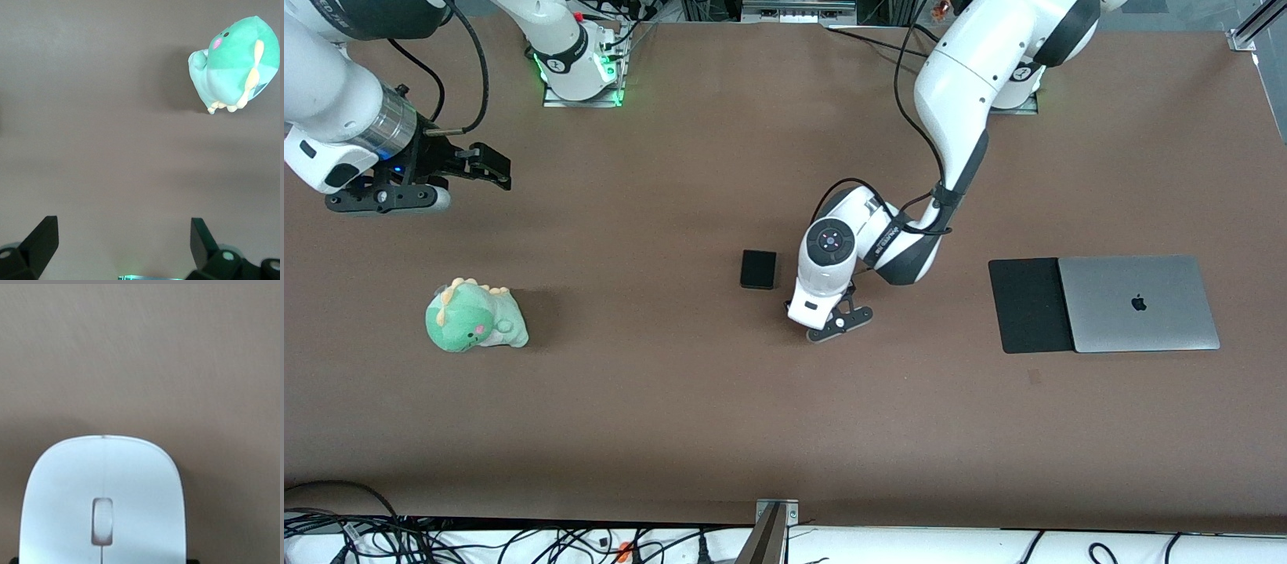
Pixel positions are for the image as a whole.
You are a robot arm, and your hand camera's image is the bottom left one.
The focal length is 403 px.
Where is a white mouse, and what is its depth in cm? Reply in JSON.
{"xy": [101, 517], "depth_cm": 14.3}
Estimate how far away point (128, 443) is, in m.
0.147
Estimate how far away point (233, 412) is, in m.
0.178
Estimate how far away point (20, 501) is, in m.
0.180
